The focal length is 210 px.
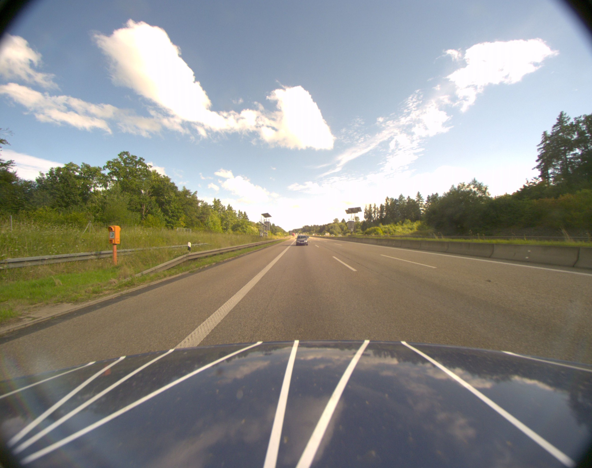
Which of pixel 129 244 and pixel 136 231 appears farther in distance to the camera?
pixel 136 231

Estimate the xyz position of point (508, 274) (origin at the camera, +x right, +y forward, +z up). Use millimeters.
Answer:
(7899, 7758, -1407)

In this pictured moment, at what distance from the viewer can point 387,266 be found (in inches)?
412

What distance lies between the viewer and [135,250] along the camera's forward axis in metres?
12.1

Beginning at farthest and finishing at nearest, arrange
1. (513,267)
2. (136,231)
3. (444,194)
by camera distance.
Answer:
(444,194) > (136,231) > (513,267)

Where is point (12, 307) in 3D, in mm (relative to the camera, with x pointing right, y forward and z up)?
(-6690, 4887, -1672)

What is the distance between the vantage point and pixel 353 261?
40.5 feet

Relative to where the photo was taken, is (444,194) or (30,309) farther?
(444,194)

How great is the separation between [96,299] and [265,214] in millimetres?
43670

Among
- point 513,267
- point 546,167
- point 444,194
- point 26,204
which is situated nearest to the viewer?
point 513,267

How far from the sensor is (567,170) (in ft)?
195

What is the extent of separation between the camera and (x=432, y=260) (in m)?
11.9

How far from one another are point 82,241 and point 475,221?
2140 inches

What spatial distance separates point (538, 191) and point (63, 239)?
79986mm

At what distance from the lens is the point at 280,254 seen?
17.9 m

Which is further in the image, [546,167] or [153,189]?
[546,167]

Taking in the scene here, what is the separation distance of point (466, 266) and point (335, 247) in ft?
53.2

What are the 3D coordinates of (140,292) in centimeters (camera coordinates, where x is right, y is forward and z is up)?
(-494, 653, -177)

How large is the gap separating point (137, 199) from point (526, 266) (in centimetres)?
6425

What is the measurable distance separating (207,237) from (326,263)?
18194mm

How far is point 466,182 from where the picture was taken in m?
43.4

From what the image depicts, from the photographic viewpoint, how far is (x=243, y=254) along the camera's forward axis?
18201 mm

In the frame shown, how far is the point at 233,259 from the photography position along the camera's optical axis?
15423 mm
